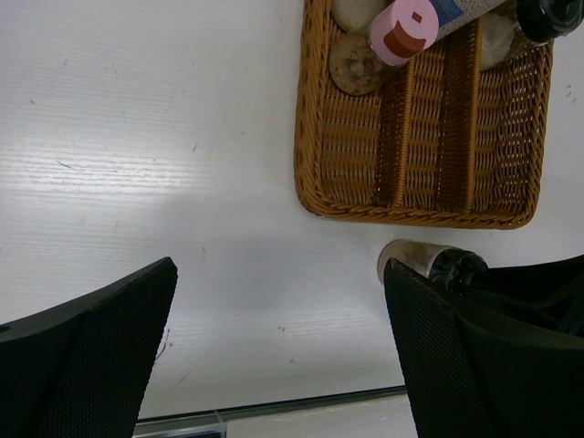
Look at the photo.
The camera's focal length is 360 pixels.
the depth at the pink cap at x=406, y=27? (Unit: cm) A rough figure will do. 29
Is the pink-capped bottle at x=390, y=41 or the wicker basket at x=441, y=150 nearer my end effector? pink-capped bottle
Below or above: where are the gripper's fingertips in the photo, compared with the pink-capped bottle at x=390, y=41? below
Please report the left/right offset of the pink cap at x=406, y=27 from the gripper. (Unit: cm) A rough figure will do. right 10
